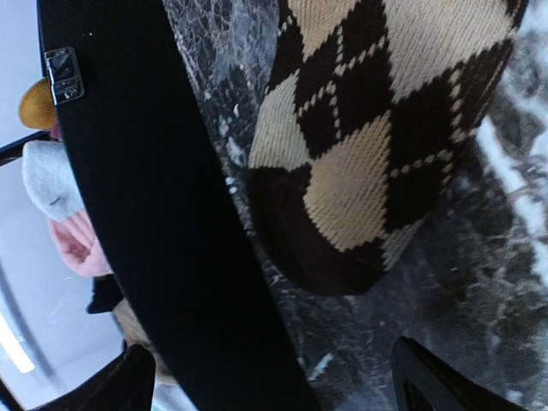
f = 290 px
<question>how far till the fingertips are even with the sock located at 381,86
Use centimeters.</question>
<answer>1.1 cm</answer>
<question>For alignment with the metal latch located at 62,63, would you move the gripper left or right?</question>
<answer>left</answer>
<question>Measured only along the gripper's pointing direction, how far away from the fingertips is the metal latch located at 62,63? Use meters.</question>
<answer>0.063 m</answer>
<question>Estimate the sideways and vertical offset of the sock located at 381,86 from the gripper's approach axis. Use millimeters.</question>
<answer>27 mm right, 88 mm up</answer>
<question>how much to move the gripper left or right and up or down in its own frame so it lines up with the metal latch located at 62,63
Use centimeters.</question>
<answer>10.2 cm left, 10.7 cm up</answer>
